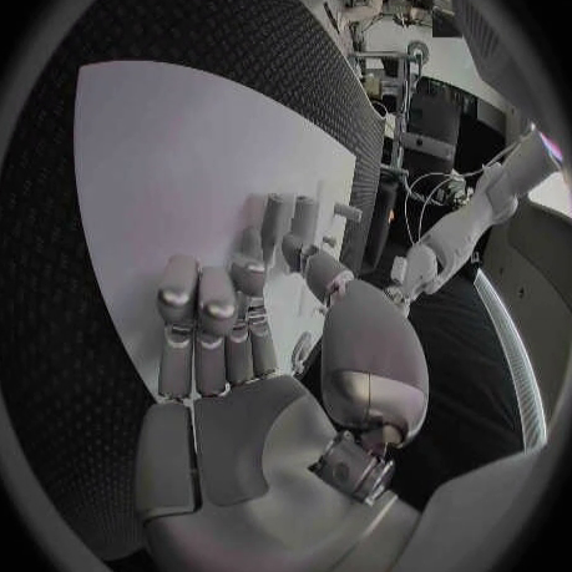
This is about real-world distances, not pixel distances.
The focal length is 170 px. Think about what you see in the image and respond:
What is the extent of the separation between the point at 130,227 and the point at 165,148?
0.125ft

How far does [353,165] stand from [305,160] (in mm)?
181

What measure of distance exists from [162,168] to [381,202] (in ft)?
4.79

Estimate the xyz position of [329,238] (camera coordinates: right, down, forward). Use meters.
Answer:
(0.064, -0.055, 0.237)

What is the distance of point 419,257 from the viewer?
0.33m

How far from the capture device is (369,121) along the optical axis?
299 mm

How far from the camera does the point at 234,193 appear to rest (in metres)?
0.11

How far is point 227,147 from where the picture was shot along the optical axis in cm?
9.1

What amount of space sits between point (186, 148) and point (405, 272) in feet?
1.47

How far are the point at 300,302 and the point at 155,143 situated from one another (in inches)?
9.29

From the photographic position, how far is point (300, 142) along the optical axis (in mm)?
144

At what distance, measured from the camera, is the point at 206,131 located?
76 millimetres

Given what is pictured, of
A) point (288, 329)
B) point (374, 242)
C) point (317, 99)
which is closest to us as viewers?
point (317, 99)

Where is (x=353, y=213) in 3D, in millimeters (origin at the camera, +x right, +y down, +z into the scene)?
(100, -85, 227)

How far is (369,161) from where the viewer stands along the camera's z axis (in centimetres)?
37.5

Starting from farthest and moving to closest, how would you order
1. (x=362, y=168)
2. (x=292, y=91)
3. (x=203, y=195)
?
1. (x=362, y=168)
2. (x=292, y=91)
3. (x=203, y=195)

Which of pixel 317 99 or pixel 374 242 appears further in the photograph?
pixel 374 242

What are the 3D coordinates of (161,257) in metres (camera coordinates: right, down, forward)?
(-0.073, -0.013, 0.080)

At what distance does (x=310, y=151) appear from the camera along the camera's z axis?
6.31 inches

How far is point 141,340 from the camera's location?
0.08 meters

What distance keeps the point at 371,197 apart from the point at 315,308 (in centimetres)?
40.8

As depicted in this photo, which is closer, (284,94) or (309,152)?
(284,94)

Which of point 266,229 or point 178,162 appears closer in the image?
point 178,162
